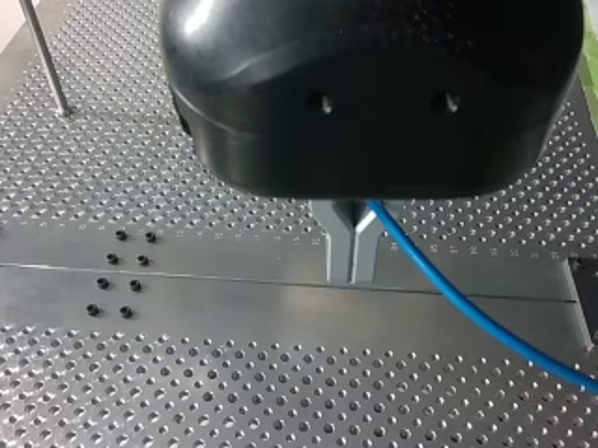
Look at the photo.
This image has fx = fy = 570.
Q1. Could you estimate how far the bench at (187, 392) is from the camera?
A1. Close to 0.469 m.

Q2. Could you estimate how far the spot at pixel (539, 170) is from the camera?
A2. Close to 0.650 m.

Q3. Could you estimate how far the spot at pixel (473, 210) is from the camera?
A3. Close to 0.609 m.

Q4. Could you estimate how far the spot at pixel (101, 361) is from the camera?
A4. Close to 0.485 m.

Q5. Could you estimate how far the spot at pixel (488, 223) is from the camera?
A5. Close to 0.596 m.

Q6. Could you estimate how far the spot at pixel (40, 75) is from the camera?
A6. Close to 0.766 m.

